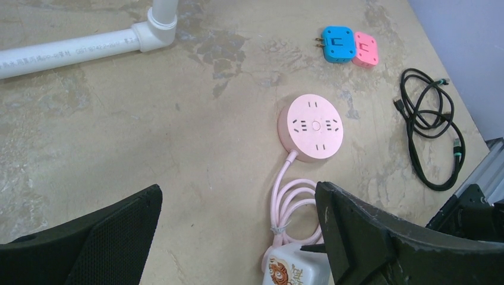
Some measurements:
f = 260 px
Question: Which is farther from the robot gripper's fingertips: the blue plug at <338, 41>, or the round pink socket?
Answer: blue plug

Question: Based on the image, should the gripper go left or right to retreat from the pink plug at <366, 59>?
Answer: left

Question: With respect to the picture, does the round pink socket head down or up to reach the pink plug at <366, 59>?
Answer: up

